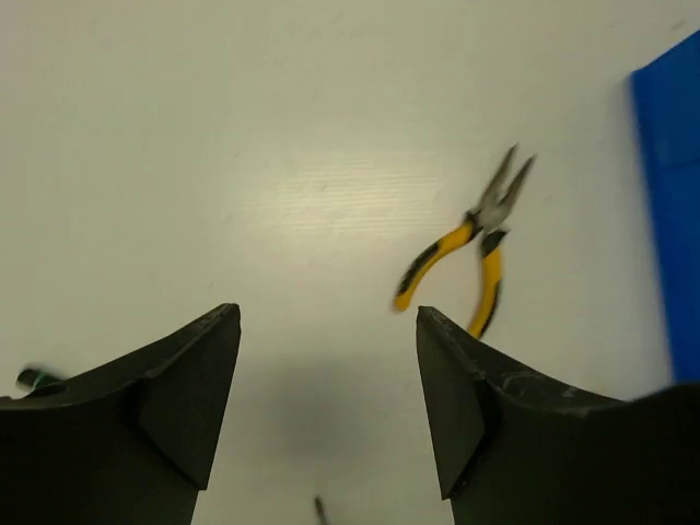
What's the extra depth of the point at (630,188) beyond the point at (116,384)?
Just about 26.9 centimeters.
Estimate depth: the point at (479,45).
I'd estimate 34.7 centimeters.
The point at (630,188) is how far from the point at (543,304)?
About 12.1 centimeters, straight-line.
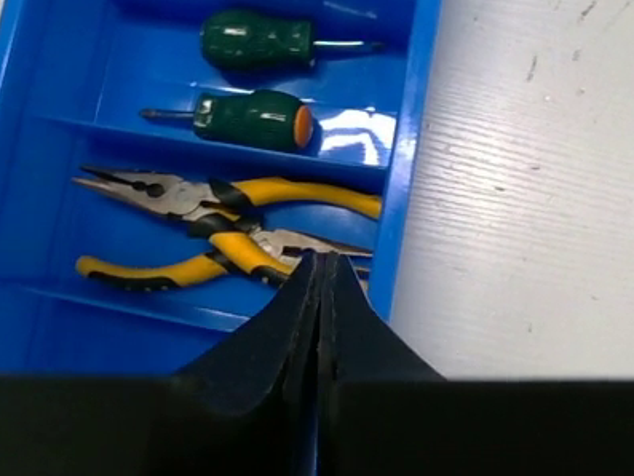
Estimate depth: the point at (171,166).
I'd estimate 34.2 centimeters.
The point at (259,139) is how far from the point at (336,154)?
About 4.5 centimeters, straight-line.
